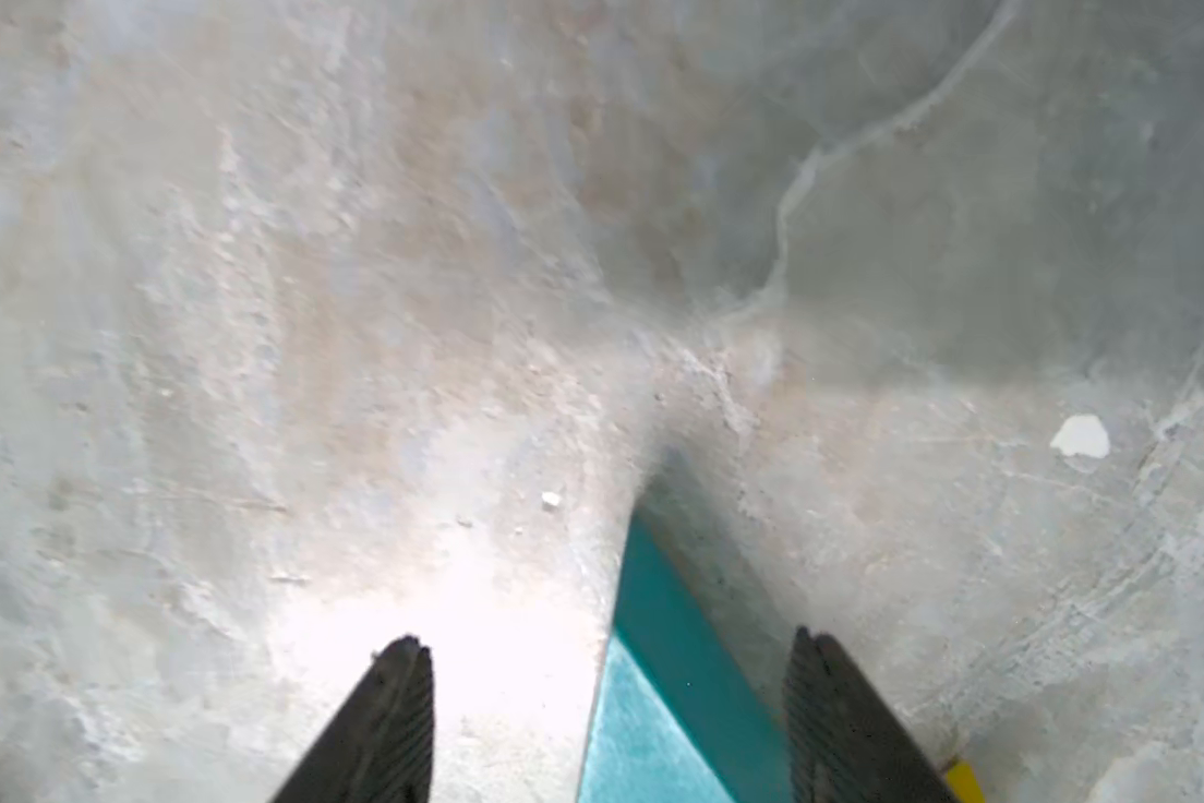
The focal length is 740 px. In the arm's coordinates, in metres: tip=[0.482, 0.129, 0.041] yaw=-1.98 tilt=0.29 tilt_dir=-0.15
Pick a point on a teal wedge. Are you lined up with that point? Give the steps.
Teal wedge: pixel (666, 754)
Where the gripper would land: (614, 615)
Gap right in the picture: about 0.008 m
Gap up in the picture: about -0.019 m
Picture right, in the arm's axes = (cos(yaw), sin(yaw)) = (cos(-1.98), sin(-1.98)) = (-0.398, -0.917)
Picture up, in the arm's axes = (-sin(yaw), cos(yaw)) = (0.917, -0.398)
Move = gap right * picture right + gap up * picture up = 0.008 * (-0.398, -0.917) + (-0.019) * (0.917, -0.398) = (-0.021, 0.000) m
New position = tip + move = (0.482, 0.129) + (-0.021, 0.000) = (0.461, 0.129) m
Distance to move = sqrt((-0.021)^2 + 0.000^2) = 0.021 m
Lined up (within 0.02 m)? 0.021 >= 0.02, so no
